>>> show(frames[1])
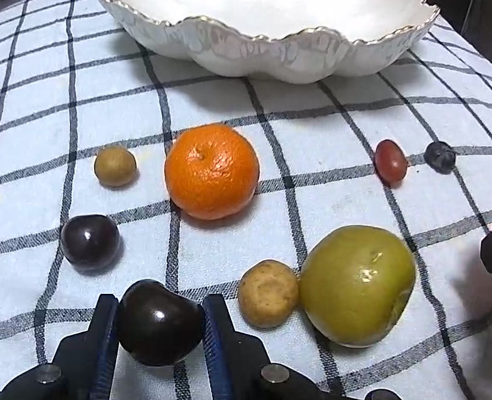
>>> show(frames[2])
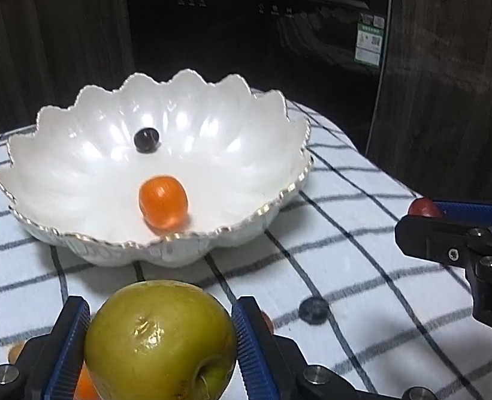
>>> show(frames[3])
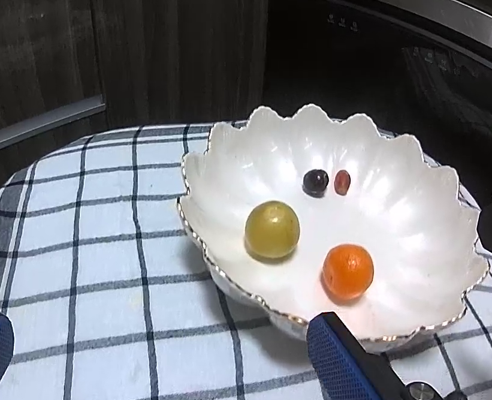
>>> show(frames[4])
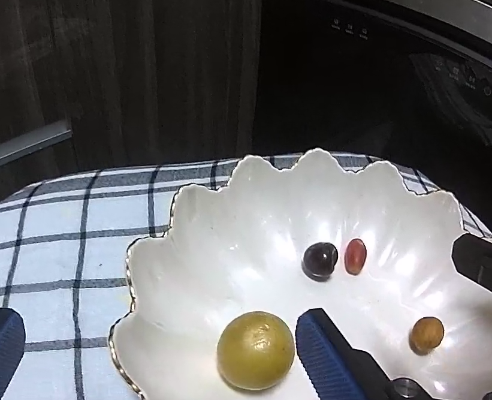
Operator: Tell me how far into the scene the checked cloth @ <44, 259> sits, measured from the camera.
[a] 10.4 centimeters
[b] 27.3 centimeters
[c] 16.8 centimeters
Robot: b
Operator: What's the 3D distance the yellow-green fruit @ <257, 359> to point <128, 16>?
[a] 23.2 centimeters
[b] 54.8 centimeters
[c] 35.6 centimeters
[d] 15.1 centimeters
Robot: b
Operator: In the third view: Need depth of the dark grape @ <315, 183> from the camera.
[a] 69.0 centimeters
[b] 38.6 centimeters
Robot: b
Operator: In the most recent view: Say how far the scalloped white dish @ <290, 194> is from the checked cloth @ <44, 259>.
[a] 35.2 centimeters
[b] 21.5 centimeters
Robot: b
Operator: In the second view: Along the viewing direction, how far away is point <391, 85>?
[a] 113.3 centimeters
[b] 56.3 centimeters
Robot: b
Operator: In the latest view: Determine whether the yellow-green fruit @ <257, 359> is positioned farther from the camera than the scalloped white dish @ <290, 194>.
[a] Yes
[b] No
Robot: b
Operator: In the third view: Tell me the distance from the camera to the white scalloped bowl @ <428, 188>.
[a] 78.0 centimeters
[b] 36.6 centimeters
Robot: b
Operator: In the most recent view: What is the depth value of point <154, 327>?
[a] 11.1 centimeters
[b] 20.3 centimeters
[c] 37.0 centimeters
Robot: b
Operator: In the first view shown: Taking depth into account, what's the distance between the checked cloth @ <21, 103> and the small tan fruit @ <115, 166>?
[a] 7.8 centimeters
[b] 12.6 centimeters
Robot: b
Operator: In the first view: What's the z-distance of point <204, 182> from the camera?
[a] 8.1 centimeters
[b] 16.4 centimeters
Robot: b
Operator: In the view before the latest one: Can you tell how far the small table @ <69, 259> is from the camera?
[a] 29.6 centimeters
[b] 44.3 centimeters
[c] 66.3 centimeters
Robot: a
